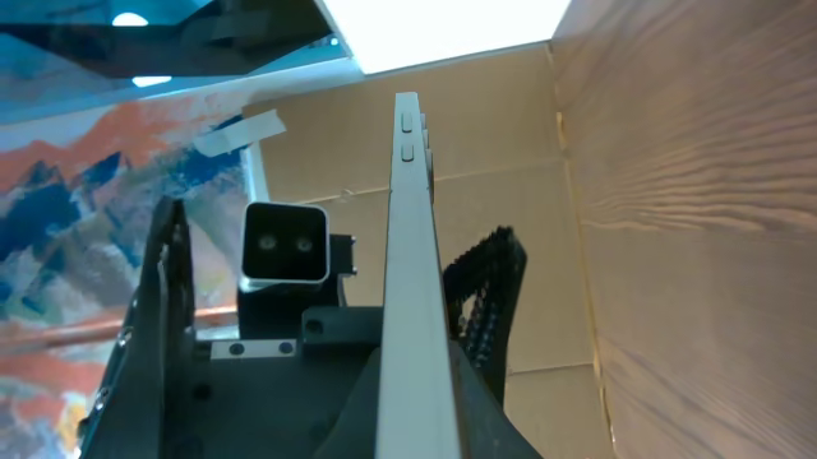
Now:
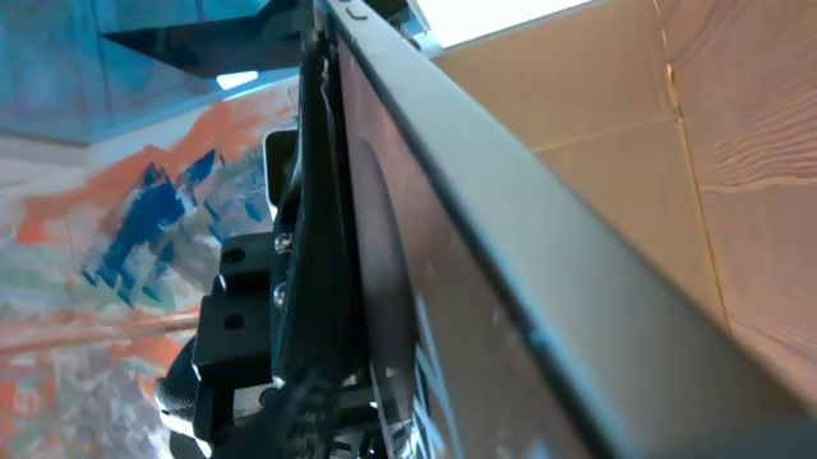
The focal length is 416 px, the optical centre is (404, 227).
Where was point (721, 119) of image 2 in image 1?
[595, 167]
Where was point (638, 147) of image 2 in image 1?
[533, 182]
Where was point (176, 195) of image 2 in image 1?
[71, 198]
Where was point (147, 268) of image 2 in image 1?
[29, 277]
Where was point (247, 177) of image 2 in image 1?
[156, 184]
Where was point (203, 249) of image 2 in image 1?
[101, 258]
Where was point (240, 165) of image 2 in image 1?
[149, 170]
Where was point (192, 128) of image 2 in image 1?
[93, 126]
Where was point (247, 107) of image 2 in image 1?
[159, 111]
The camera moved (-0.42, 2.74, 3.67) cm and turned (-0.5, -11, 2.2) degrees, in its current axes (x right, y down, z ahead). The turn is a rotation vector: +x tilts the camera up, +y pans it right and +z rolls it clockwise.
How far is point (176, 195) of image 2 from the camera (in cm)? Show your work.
Match in image 1: (71, 198)
Lens distortion: small
Corrected for the turn = (71, 198) rotated by (0.5, 11, -2.2) degrees = (185, 208)
Disparity in y = 208 - 195 = 13 px
Pixels from centre = 208 - 227 = -19 px
Depth = (focal length * move down - pixels from centre * move ahead) / disparity = (416 * 2.74 - (-19) * 3.67) / 13 = (1139.84 - (-69.73)) / 13 = 1209.57 / 13 = 93.0 cm
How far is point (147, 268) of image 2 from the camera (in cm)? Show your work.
Match in image 1: (29, 277)
Lens distortion: small
Corrected for the turn = (29, 277) rotated by (0.5, 11, -2.2) degrees = (156, 278)
Disparity in y = 278 - 268 = 10 px
Pixels from centre = 278 - 227 = 51 px
Depth = (focal length * move down - pixels from centre * move ahead) / disparity = (416 * 2.74 - 51 * 3.67) / 10 = (1139.84 - 187.17) / 10 = 952.67 / 10 = 95.3 cm
